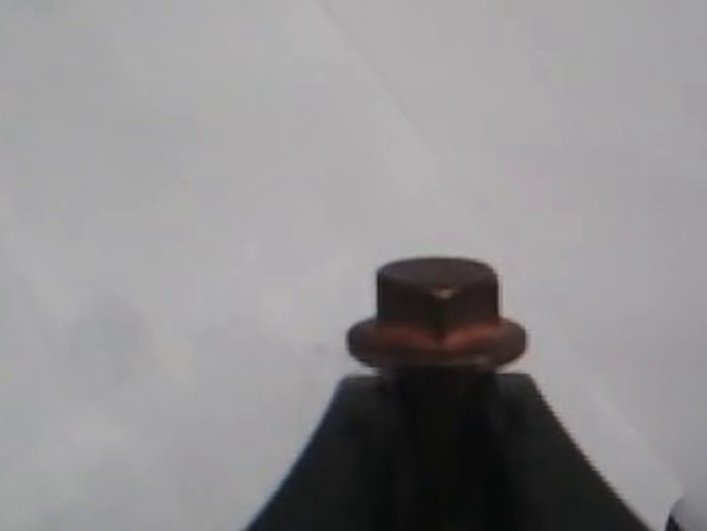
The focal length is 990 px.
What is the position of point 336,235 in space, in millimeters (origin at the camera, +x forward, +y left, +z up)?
(572, 10, 17)

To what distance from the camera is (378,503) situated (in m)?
0.092

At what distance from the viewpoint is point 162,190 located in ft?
1.598

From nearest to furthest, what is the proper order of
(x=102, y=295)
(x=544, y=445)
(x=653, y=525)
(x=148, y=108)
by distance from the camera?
(x=544, y=445) → (x=102, y=295) → (x=148, y=108) → (x=653, y=525)

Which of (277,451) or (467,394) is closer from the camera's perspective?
(467,394)

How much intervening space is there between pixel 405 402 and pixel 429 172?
59.1 centimetres

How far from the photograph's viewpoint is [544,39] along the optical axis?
617 millimetres

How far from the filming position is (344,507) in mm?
88

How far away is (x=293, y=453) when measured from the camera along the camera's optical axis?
462mm

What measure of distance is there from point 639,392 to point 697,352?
0.171ft

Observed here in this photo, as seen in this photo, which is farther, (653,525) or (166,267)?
(653,525)

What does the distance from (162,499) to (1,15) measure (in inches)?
9.28

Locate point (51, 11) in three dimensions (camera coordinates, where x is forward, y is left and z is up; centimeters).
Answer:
(49.7, 14.9, 12.6)

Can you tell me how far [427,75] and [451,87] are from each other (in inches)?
0.77

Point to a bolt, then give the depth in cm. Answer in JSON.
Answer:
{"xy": [437, 313], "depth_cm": 10.7}

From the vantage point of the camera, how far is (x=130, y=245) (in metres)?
0.454

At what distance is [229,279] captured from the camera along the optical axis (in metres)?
0.489

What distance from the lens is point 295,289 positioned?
52.2cm
